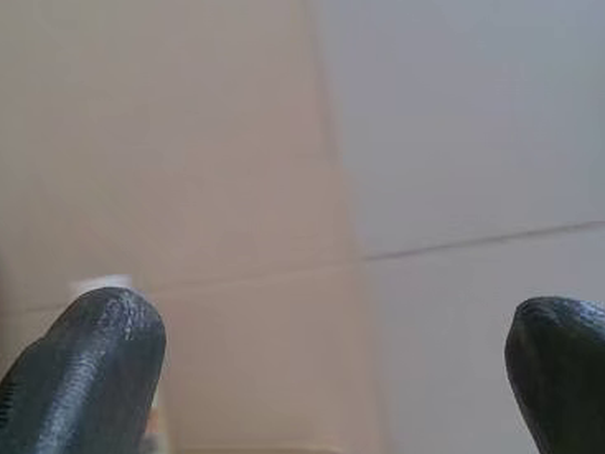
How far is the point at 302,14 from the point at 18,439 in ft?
1.344

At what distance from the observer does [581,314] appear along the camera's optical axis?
8.7cm

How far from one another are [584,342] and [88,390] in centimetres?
5.8

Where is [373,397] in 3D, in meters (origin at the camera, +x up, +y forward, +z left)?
(-0.111, 0.436, -0.046)

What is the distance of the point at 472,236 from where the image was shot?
390mm

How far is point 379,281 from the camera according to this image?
16.71 inches

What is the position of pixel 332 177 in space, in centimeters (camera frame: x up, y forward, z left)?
(3.2, 43.7, -1.9)

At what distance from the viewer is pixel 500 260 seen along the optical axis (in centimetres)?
38.3

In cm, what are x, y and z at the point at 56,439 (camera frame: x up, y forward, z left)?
(-2.0, 6.2, 2.3)

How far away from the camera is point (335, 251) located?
0.440m

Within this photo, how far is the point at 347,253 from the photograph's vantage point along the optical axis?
435 mm

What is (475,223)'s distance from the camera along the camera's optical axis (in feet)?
1.275

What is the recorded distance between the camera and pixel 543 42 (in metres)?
0.362

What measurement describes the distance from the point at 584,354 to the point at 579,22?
318 mm

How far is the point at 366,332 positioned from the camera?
43.4cm

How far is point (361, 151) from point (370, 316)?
0.344 feet
